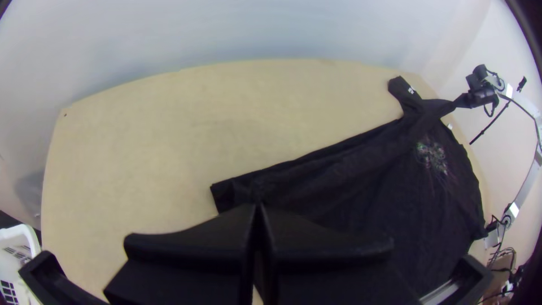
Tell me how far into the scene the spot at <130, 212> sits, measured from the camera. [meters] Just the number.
0.178
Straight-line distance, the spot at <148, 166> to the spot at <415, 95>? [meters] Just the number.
0.657
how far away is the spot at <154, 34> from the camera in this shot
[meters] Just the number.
0.251
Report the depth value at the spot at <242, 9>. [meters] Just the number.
0.280
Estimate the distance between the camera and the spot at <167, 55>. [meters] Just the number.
0.297
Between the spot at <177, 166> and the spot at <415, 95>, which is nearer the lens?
spot at <177, 166>
